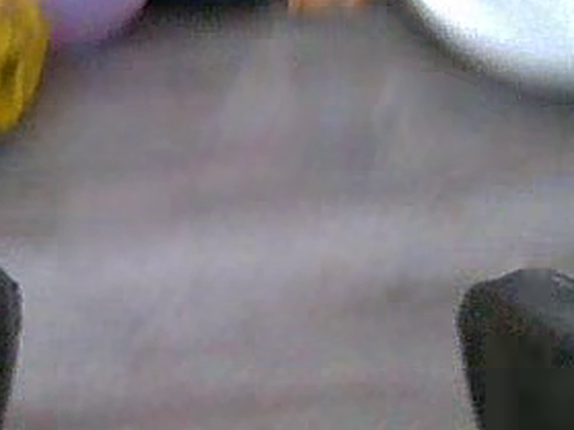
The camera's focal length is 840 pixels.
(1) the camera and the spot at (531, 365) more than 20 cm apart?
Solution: No.
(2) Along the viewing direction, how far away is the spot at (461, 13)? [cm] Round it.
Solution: I'd estimate 36 cm.
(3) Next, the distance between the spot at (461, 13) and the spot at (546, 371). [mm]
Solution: Looks like 296 mm.
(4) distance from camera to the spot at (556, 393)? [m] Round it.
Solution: Looks like 0.08 m.
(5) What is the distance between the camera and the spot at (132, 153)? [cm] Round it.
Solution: The camera is 33 cm from the spot at (132, 153).
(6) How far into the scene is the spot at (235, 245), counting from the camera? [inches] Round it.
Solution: Estimated at 10 in.
